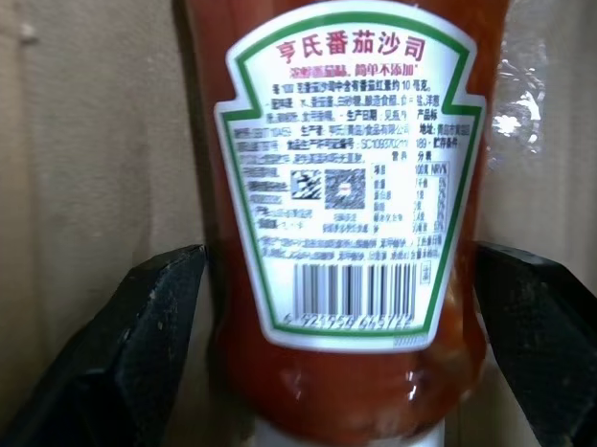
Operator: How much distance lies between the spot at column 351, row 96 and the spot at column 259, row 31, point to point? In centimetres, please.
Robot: around 1.9 cm
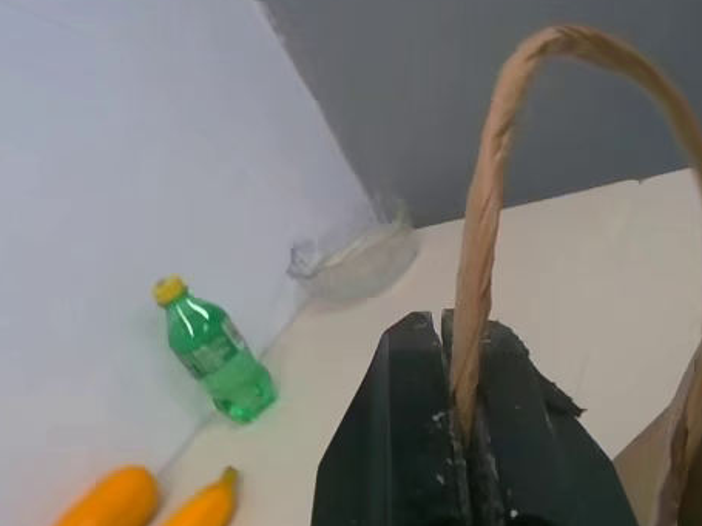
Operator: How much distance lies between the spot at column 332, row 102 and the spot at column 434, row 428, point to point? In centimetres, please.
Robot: around 81.1 cm
